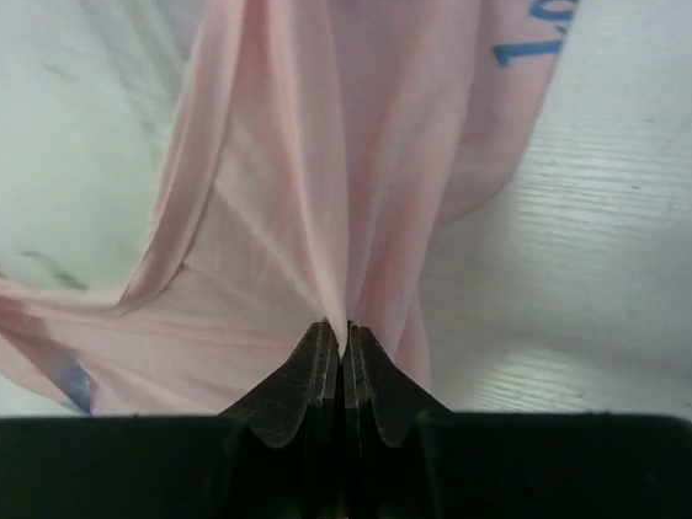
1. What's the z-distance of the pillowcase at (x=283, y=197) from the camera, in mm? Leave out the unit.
238
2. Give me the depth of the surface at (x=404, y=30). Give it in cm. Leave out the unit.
20.3
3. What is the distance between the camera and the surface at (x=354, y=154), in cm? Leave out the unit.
20.9
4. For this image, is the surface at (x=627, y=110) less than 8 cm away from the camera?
no
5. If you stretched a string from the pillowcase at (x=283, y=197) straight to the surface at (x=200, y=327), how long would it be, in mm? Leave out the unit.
96
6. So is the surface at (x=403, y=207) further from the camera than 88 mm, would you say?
yes
